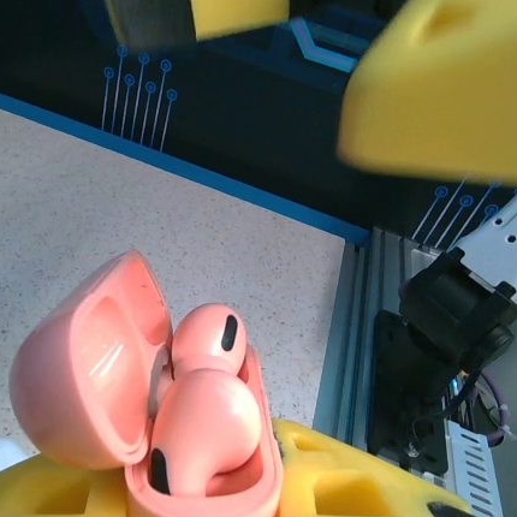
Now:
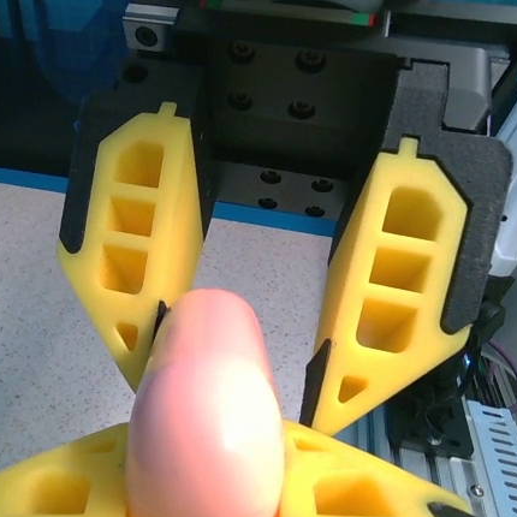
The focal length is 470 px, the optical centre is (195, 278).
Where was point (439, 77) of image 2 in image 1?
moved
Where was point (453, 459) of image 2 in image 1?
[427, 474]
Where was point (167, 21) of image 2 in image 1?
moved
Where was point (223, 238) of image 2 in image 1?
[233, 216]
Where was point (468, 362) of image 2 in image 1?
[458, 385]
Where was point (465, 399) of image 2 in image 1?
[447, 420]
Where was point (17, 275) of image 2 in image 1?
[20, 211]
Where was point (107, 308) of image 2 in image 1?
moved
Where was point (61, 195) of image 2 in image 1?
[78, 139]
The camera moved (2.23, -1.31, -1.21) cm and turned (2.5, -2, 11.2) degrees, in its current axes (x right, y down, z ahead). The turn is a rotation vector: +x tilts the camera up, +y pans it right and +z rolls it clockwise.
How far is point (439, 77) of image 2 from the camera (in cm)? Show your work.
In image 1: it moved, so can't triangulate
Depth by eye ≈ 9.8 cm
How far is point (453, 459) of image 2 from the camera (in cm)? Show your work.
In image 1: (427, 474)
Lens distortion: small
With the camera's turn undone = (427, 474) rotated by (-2.5, 2, -11.2) degrees = (489, 450)
Parallax in x = 489 - 453 = 36 px
Pixels from centre = 489 - 195 = 294 px
Depth = (focal length * move right - pixels from centre * move ahead) / parallax = (470 * 2.23 - 294 * (-1.21)) / 36 = (1048.1 - (-355.74)) / 36 = 1403.84 / 36 = 39.0 cm
